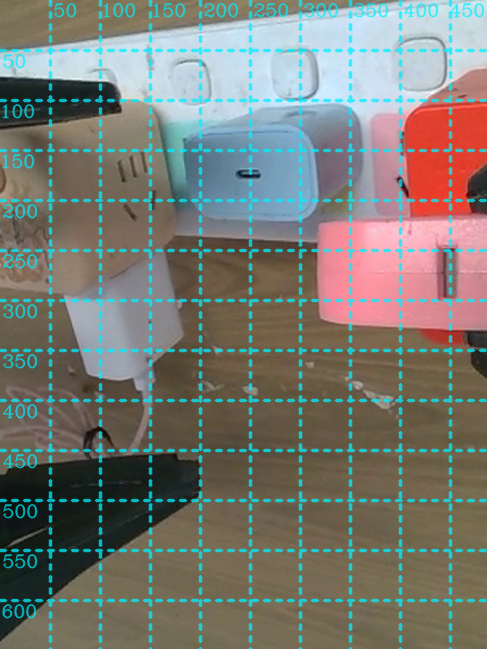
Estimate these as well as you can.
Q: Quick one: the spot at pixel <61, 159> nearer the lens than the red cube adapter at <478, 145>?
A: no
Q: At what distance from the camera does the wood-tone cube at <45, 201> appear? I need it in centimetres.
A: 20.0
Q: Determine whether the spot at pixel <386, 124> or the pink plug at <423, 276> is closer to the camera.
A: pink plug at <423, 276>
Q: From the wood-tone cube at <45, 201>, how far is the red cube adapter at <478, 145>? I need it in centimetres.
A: 13.4
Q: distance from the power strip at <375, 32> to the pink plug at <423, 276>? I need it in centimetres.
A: 12.8
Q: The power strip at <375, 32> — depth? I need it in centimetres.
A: 18.4
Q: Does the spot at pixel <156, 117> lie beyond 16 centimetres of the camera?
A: yes
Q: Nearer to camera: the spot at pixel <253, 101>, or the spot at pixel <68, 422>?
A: spot at pixel <253, 101>
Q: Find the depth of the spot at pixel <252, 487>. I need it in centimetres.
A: 34.2
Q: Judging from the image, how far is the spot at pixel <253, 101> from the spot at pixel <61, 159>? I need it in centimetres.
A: 6.8
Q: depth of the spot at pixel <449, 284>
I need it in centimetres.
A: 8.6
